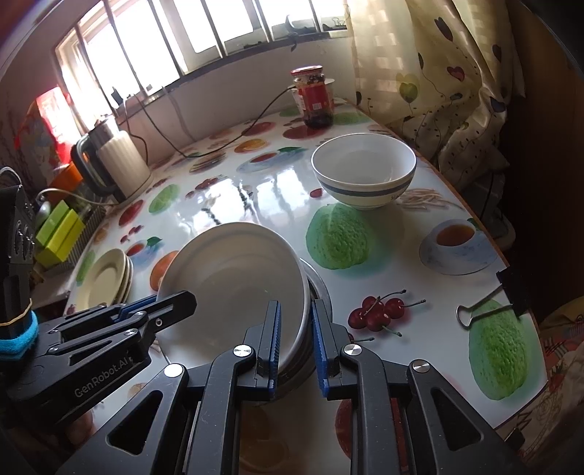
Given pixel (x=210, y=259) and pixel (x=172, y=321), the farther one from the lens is pixel (x=210, y=259).
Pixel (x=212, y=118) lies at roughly 57 centimetres from the camera.
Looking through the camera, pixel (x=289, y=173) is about 33 centimetres away.
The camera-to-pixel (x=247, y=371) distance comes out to 7 centimetres.
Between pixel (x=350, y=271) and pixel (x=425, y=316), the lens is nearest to pixel (x=425, y=316).
